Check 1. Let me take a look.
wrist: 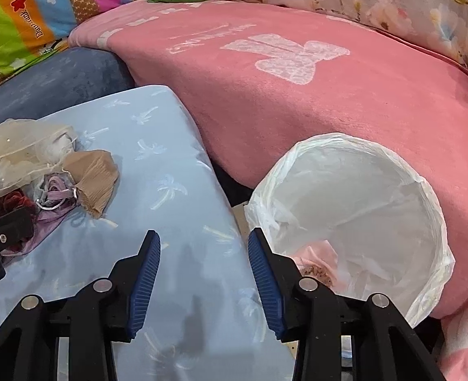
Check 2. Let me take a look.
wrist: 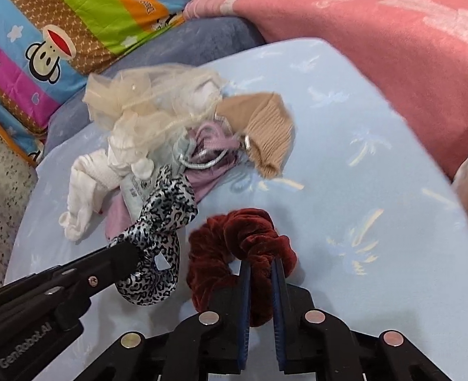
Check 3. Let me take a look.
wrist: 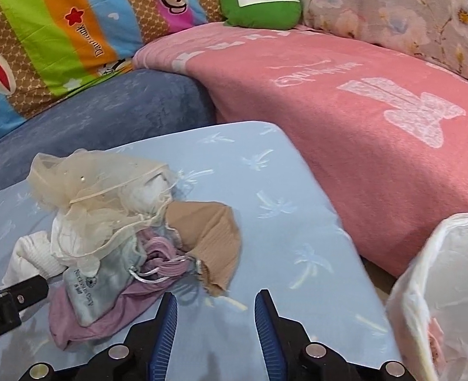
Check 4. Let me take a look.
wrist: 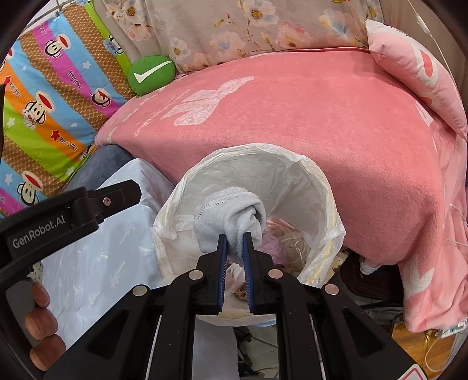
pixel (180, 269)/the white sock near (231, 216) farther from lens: pixel (180, 269)
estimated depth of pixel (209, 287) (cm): 7.4
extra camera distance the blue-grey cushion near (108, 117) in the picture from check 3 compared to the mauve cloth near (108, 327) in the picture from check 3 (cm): 42.2
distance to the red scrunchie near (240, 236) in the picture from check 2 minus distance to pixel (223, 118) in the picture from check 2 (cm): -9.0
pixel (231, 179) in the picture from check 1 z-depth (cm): 55.4
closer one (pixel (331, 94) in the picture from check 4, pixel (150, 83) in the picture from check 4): pixel (331, 94) in the picture from check 4
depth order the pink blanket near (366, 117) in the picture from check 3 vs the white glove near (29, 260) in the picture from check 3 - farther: pink blanket
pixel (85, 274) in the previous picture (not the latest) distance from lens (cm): 22.3
